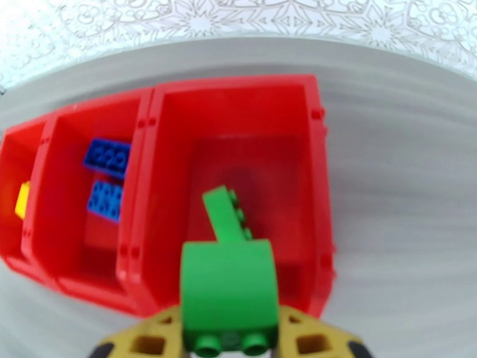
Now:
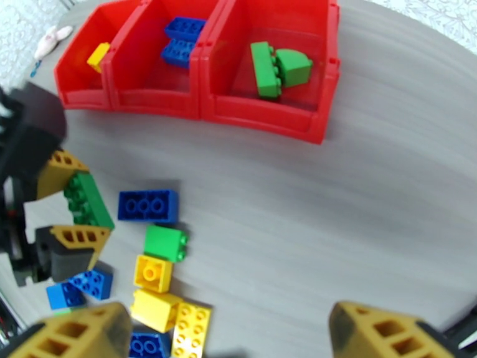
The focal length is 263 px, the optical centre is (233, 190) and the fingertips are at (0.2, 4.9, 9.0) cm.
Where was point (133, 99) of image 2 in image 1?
[75, 290]
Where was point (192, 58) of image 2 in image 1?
[120, 273]
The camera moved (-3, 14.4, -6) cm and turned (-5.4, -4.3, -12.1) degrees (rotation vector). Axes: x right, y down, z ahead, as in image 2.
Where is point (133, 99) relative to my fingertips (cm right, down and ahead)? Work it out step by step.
Match in image 1: (75, 290)
Lens distortion: too large to triangulate
Depth ≈ 26.7 cm
Right of the camera ≈ -11.3 cm
Down from the camera ≈ -10.2 cm
From the fingertips = (right, down, depth) - fingertips = (-11.3, -10.2, 26.7) - (0.2, 4.9, 9.0) = (-11.5, -15.1, 17.7) cm
Would closing now pinch that exact spot? no
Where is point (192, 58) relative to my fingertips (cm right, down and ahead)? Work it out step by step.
Match in image 1: (120, 273)
Lens distortion: too large to triangulate
Depth ≈ 21.3 cm
Right of the camera ≈ -3.7 cm
Down from the camera ≈ -11.9 cm
From the fingertips = (right, down, depth) - fingertips = (-3.7, -11.9, 21.3) - (0.2, 4.9, 9.0) = (-3.9, -16.8, 12.3) cm
Would closing now pinch that exact spot? no
